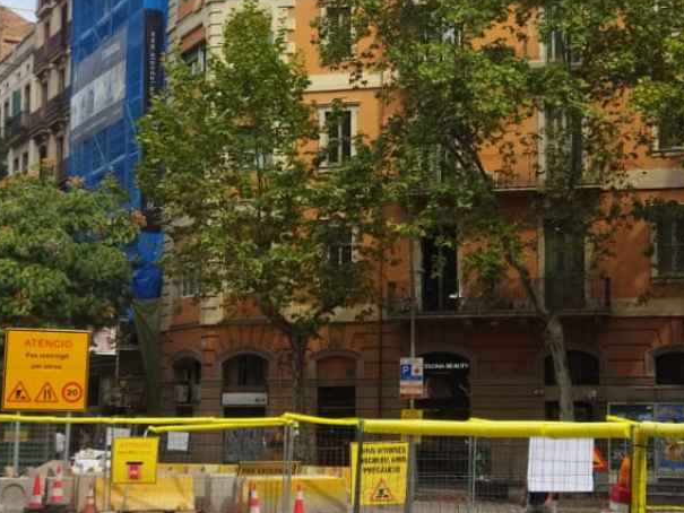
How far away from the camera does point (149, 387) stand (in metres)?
49.8

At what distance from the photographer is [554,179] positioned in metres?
36.4

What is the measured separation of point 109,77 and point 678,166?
73.3ft

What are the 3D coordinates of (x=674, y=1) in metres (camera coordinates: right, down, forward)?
(7.12, -5.47, 31.94)

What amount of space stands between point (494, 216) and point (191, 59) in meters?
13.5

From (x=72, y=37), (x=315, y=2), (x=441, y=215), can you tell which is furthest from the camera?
(x=72, y=37)

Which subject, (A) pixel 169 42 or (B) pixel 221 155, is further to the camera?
(A) pixel 169 42

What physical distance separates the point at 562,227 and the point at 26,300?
52.9 feet

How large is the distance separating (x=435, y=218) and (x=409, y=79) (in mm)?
3525

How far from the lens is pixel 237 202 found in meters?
37.8

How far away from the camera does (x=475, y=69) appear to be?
32980mm

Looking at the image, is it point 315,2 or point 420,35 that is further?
point 315,2

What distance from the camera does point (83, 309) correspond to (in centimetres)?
4486

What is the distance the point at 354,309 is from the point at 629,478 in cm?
3177

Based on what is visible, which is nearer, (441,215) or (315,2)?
(441,215)

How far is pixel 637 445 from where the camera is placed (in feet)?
27.1

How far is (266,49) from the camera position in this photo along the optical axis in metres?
37.3

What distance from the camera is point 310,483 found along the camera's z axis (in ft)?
76.9

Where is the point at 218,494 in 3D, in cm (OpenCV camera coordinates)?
(-201, 392, 2540)

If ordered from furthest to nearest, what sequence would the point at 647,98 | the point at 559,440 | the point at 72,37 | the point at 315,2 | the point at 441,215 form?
the point at 72,37 → the point at 315,2 → the point at 441,215 → the point at 647,98 → the point at 559,440

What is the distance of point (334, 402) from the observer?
42000 mm

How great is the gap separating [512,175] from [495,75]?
5.71 metres

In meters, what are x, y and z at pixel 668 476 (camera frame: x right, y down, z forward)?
(2.36, 1.59, 10.83)
